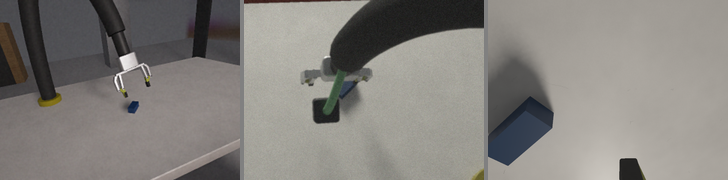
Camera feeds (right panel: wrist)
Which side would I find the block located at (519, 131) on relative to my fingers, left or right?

left

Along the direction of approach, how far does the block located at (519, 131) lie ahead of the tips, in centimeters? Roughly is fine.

3 centimeters

